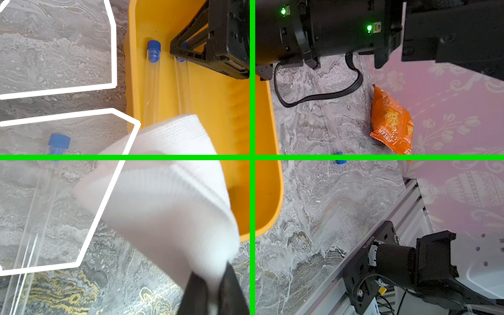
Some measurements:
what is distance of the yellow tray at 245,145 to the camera About 323 mm.
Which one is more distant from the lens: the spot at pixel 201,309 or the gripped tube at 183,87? The gripped tube at 183,87.
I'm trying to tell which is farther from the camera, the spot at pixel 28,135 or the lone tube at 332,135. The lone tube at 332,135.
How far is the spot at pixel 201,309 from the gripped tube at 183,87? About 257 mm.
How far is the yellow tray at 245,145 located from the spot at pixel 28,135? About 226 mm.
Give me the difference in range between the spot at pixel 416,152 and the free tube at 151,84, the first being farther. About 469 mm.
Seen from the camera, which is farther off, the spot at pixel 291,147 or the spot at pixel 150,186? The spot at pixel 291,147.
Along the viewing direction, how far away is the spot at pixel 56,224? About 194 mm.
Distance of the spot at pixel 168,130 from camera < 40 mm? No.
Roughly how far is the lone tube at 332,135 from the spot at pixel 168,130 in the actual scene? About 455 mm.
